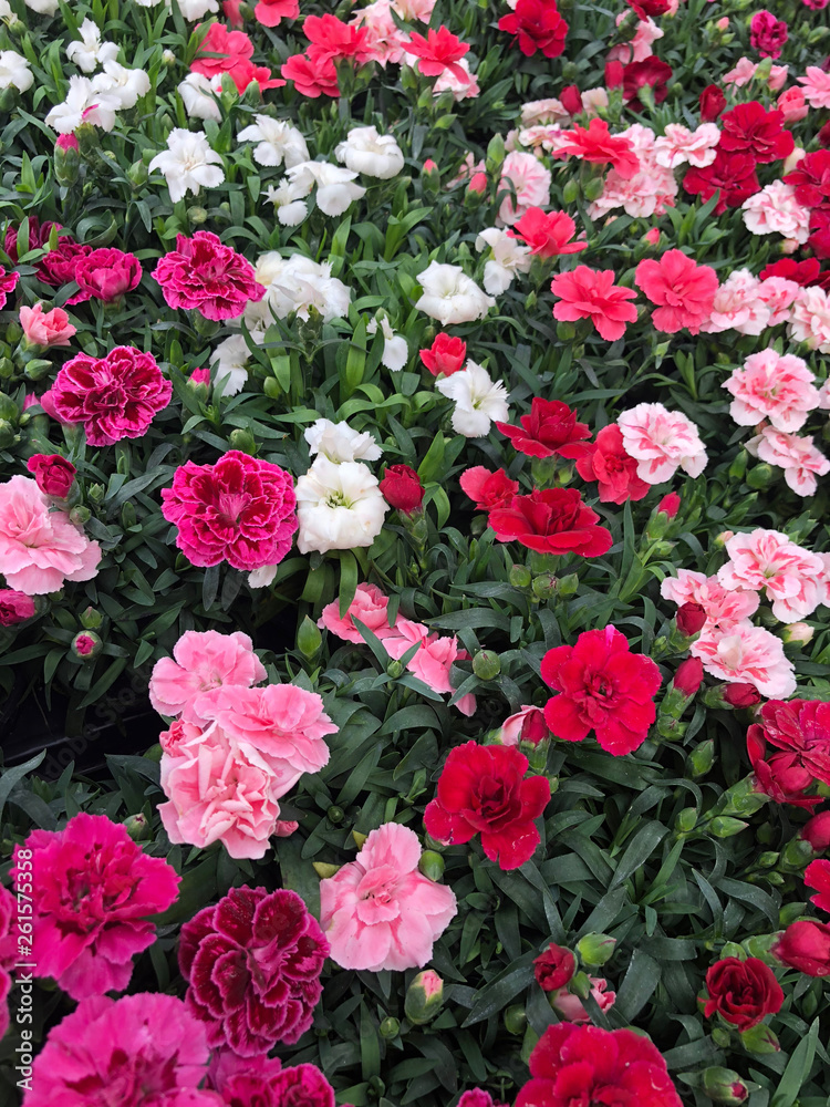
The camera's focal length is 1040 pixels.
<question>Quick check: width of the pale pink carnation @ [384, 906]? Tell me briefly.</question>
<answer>Edge to edge, the pale pink carnation @ [384, 906] spans 4.7 cm.</answer>
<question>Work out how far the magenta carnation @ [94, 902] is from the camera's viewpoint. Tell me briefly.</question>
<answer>Looking through the camera, the magenta carnation @ [94, 902] is about 28.0 cm away.</answer>
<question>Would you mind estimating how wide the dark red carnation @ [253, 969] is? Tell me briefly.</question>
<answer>The width of the dark red carnation @ [253, 969] is 4.7 cm.</answer>
